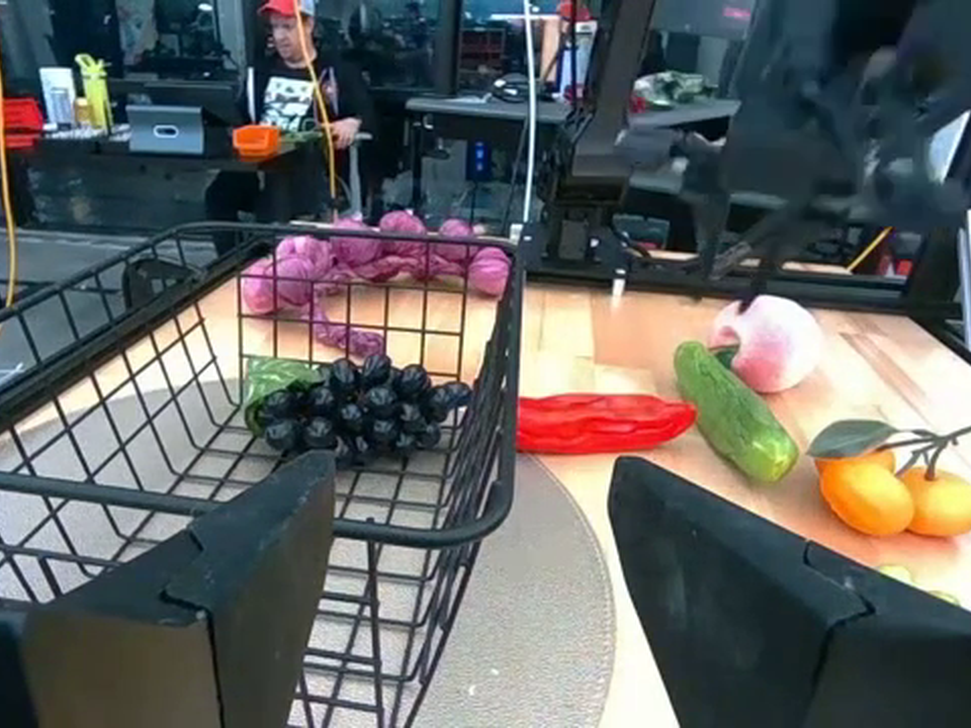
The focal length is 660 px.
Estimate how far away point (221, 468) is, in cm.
42.1
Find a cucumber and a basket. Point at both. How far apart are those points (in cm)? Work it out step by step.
Cucumber: at (741, 427), depth ≈ 42.5 cm
Basket: at (98, 466), depth ≈ 39.4 cm
Offset across the image ≈ 40.5 cm
Depth offset = 42.5 − 39.4 = 3.1 cm
Total distance = √(offset across the image² + depth offset²) = √(40.5² + 3.1²) = 40.6 cm
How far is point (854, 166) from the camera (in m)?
0.34
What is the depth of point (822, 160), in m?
0.35
